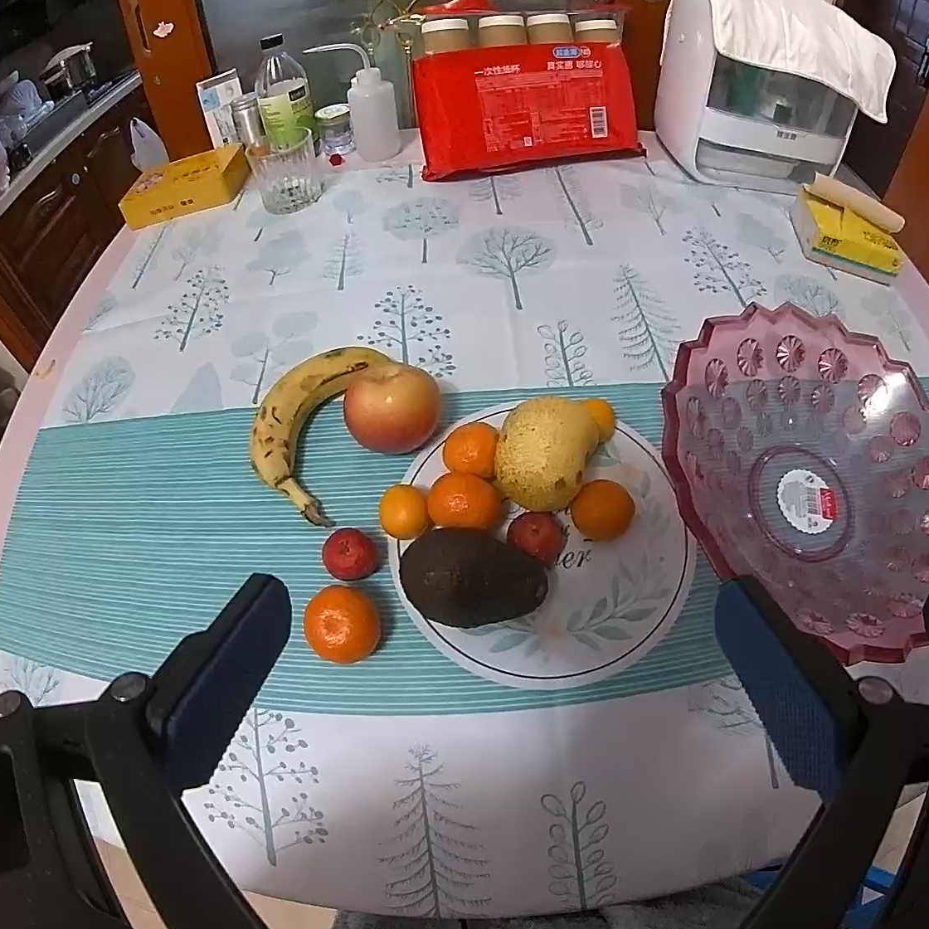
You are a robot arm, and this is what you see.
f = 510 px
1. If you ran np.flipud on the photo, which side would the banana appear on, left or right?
left
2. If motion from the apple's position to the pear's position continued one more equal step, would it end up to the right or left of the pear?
right
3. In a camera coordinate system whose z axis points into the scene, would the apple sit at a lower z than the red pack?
yes
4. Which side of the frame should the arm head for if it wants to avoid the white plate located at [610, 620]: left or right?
left
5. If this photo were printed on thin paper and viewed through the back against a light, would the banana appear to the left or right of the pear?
right
